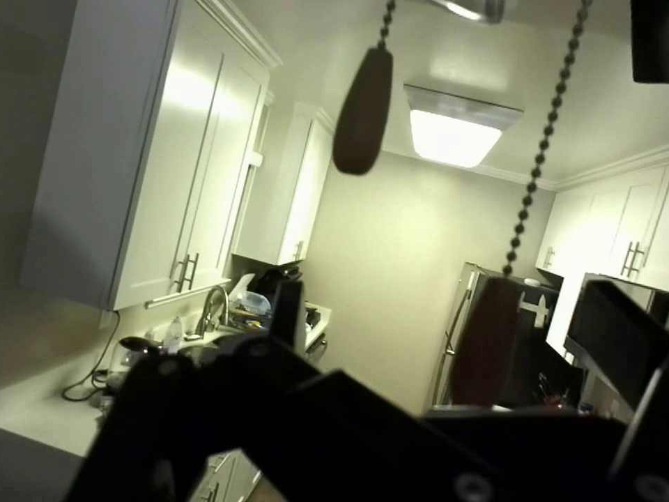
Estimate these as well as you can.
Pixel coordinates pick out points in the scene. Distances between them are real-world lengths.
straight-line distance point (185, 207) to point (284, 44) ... 0.86 m
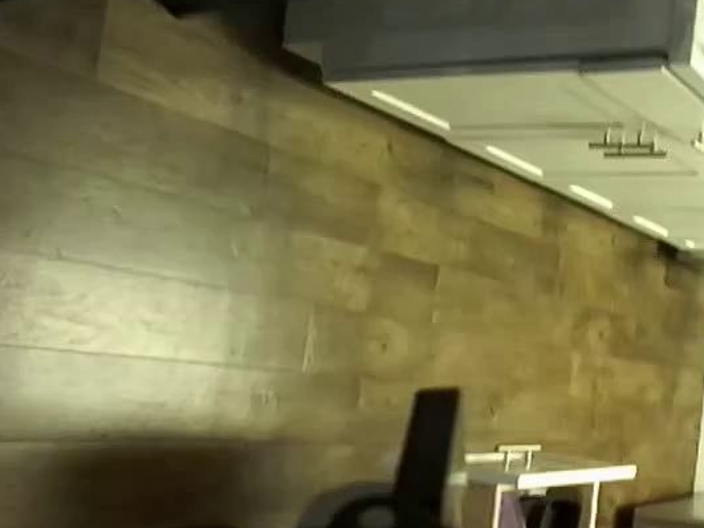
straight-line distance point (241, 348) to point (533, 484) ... 0.68 m
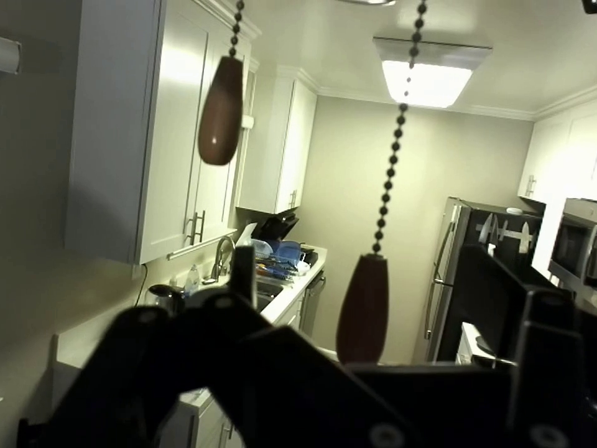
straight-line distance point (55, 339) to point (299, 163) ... 2.62 m
